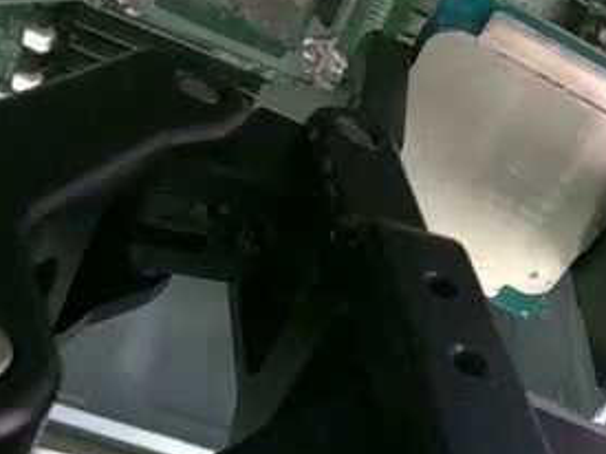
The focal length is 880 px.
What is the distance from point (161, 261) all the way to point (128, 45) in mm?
262

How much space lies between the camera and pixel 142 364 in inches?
11.30

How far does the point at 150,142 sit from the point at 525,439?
52 mm

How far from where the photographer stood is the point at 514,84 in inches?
5.37

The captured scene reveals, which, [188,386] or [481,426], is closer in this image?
[481,426]

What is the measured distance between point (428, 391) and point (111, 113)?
4.9cm

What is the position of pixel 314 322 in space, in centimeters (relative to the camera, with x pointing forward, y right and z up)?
(9.8, 0.1, -1.0)

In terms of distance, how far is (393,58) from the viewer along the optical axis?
141mm

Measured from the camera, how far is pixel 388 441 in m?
0.077

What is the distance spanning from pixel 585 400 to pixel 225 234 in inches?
7.78

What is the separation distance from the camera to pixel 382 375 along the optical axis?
80 millimetres

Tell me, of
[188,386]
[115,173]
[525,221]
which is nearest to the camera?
[115,173]

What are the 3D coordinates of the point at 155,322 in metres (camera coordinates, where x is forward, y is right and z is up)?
(0.308, -0.048, -0.032)

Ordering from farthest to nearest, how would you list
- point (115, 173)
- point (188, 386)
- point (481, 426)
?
point (188, 386) → point (115, 173) → point (481, 426)

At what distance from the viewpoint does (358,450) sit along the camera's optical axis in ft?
0.255

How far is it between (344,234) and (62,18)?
278mm

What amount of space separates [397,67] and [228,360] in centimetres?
18.5

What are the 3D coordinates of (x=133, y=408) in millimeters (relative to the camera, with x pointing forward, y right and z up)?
(267, -48, -52)

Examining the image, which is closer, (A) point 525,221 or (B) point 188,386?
(A) point 525,221

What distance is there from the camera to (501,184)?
0.482 feet

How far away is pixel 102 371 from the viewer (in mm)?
279

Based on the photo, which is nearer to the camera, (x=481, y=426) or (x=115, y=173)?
(x=481, y=426)

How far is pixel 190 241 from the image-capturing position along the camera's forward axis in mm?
110
